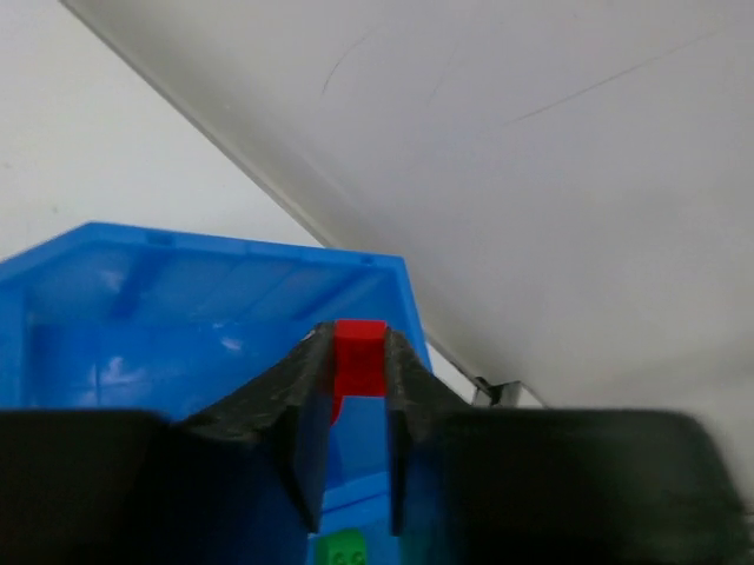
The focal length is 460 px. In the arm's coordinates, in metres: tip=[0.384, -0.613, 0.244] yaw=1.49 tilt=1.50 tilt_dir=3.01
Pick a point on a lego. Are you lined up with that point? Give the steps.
Lego: pixel (361, 358)
Where the gripper would land, going straight down: (358, 338)
Gap right in the image ≈ -0.003 m
Gap up in the image ≈ -0.010 m
Image right, in the arm's axes = (cos(yaw), sin(yaw)) = (cos(1.49), sin(1.49)) = (0.081, 0.997)
Image up, in the arm's axes = (-sin(yaw), cos(yaw)) = (-0.997, 0.081)
Move = gap right × image right + gap up × image up = -0.003 × (0.081, 0.997) + (-0.010) × (-0.997, 0.081) = (0.010, -0.004) m
Goal = tip + move = (0.384, -0.613) + (0.010, -0.004) = (0.394, -0.617) m
Distance to move = √(0.010² + (-0.004)²) = 0.011 m
Lined up (within 0.02 m)? 0.011 < 0.02, so yes
